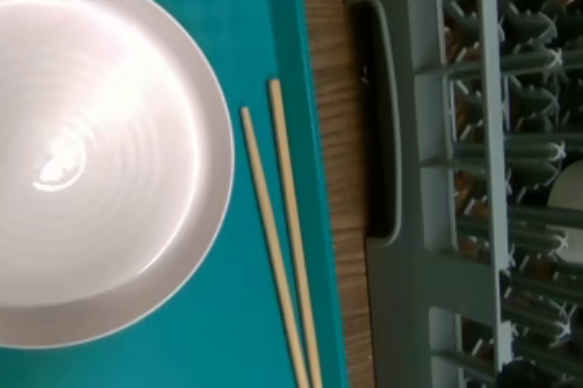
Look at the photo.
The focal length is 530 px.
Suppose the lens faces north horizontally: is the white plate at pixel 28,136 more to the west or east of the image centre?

West.

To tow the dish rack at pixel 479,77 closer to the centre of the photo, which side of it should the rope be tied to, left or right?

Left.

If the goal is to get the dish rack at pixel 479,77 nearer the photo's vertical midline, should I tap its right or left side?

Right.

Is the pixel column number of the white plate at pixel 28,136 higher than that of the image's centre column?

No.

